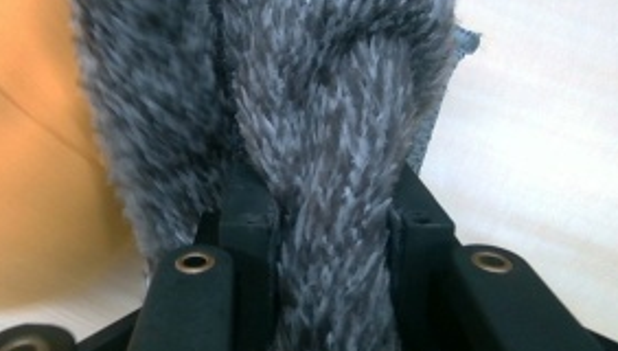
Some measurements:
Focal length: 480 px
Checking: how far is the surface at (386,198) from my camera right now?
Answer:
7.9 cm
Where along the depth axis is the surface at (167,40), counting from the camera?
Answer:
8.0 cm
What distance is the surface at (294,270) from the camera at?
Answer:
7.6 cm
I'd like to know the distance between the surface at (312,102) and the surface at (167,40).
Answer:
2.7 cm
